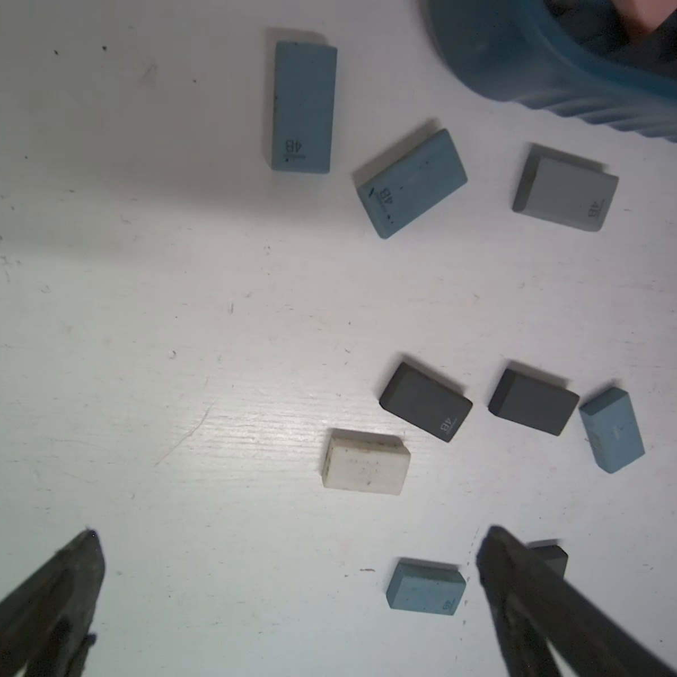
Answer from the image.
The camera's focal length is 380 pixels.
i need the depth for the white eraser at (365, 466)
204 mm.
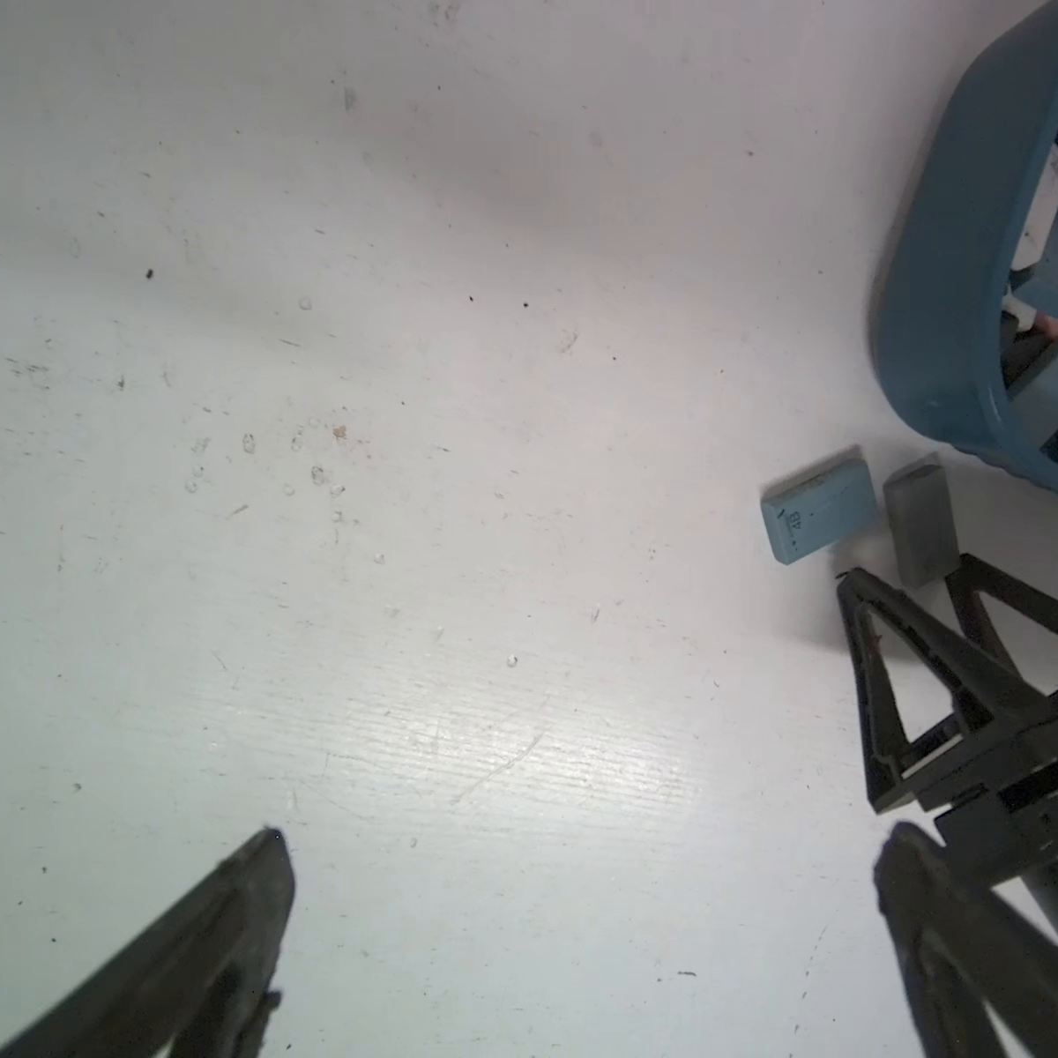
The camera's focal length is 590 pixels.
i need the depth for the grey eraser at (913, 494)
251 mm.
